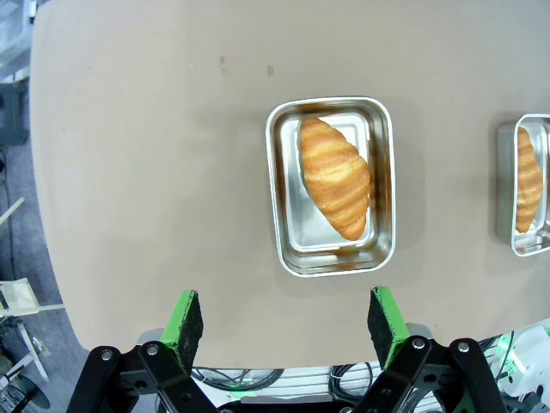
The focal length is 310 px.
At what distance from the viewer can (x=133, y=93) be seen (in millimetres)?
350

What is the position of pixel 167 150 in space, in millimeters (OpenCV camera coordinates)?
(-133, -75, 365)

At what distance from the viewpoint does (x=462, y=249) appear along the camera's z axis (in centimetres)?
37.5

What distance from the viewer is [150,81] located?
346 mm

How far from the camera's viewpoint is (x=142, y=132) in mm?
361

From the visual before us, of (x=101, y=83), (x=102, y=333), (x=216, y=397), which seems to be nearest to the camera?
(x=101, y=83)

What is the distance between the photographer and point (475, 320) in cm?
40.1

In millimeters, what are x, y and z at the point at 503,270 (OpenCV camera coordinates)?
(347, 90, 379)

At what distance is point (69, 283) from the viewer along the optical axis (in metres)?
0.421

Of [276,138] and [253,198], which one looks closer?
[276,138]

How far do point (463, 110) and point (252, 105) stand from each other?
0.267 m

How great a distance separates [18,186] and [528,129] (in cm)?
198.1

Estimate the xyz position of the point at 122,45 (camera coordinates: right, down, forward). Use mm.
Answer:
(-200, -217, 335)

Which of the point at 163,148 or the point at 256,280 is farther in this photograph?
the point at 256,280

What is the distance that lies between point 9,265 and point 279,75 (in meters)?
2.014

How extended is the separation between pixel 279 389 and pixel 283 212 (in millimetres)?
454

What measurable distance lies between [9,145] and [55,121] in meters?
1.429

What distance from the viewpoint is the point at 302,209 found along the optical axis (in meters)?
0.373

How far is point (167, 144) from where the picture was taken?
14.30 inches

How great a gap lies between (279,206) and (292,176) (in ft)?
0.129

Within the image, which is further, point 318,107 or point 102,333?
point 102,333

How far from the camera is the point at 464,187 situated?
1.166 ft

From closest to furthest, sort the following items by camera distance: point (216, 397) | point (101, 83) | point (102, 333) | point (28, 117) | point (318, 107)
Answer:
point (318, 107) → point (101, 83) → point (102, 333) → point (216, 397) → point (28, 117)
